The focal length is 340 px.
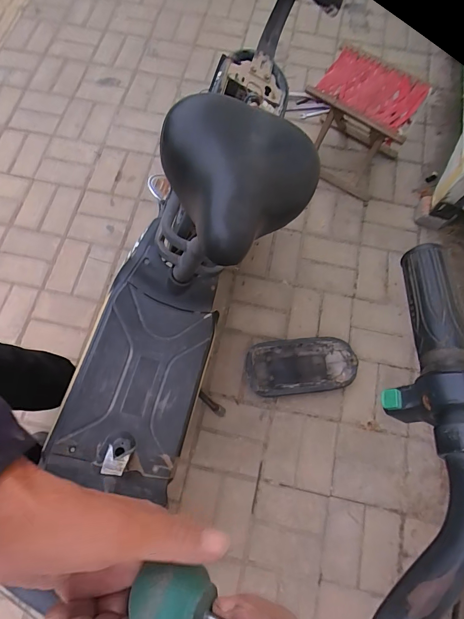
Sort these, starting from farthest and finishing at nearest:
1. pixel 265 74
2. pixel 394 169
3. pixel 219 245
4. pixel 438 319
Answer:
pixel 394 169 → pixel 265 74 → pixel 219 245 → pixel 438 319

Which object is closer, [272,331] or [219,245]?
[219,245]

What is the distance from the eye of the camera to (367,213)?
1.28m

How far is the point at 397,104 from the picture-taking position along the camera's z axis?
1.11 m

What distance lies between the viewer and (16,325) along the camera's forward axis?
42.28 inches

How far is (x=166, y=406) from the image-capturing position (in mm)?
752

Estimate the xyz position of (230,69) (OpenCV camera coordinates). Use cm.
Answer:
(-0.3, -53.1, 75.4)

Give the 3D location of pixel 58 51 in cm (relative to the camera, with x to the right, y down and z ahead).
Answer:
(-84.1, -125.1, 165.3)

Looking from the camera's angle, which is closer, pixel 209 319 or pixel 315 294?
pixel 209 319

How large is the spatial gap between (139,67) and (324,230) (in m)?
1.11

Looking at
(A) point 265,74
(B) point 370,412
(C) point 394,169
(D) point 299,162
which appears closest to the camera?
(D) point 299,162

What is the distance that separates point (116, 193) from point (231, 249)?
3.405 feet

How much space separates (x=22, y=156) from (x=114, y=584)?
156.6 centimetres

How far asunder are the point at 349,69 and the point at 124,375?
1189 mm

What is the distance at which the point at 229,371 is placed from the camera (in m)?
1.06

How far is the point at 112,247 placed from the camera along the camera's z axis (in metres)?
1.21

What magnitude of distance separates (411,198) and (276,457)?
1.07 m

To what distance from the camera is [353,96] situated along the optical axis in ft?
3.65

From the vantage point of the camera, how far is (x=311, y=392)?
1.02 metres

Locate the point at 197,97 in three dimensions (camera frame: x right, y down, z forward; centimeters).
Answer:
(-4.8, -30.0, 48.3)

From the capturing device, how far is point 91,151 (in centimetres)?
136.7

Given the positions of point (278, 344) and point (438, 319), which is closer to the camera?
point (438, 319)

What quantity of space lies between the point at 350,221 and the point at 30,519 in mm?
1313
